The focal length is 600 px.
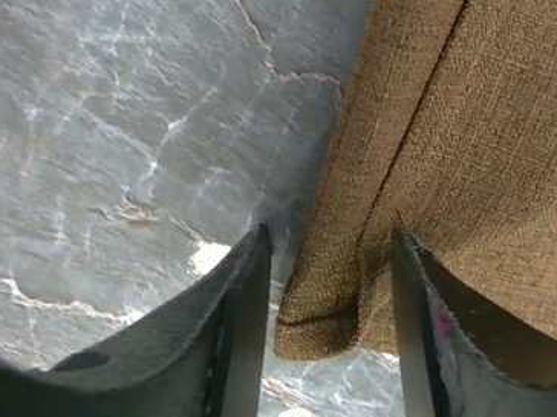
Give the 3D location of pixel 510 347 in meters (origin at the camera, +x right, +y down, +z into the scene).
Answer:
(0.030, 0.018, 0.077)

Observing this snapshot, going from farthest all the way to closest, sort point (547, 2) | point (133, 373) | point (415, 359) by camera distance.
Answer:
point (547, 2)
point (415, 359)
point (133, 373)

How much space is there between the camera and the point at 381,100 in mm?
126

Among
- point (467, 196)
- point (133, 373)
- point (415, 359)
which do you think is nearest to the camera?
point (133, 373)

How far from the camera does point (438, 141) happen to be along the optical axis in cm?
13.6

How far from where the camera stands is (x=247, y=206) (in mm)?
151

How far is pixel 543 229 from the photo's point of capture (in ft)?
0.489

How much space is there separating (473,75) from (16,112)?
10.4cm

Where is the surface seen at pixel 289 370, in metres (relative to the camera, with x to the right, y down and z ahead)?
(0.004, 0.046, 0.175)

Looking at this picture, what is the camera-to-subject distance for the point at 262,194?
0.150 metres

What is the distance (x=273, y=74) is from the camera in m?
0.135

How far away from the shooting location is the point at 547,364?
6.9 cm

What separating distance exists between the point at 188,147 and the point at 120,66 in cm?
2.4

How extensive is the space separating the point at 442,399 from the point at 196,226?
9.0cm

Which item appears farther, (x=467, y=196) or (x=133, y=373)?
(x=467, y=196)

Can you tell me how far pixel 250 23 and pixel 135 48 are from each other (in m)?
0.026

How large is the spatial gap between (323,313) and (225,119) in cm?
5.6

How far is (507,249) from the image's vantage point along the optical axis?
0.152 m

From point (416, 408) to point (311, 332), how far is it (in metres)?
0.061

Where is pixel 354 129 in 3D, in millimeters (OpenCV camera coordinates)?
(17, -18, 131)

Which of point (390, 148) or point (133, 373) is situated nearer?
point (133, 373)

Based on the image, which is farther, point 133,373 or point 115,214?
point 115,214

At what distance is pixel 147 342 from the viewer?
0.084 meters
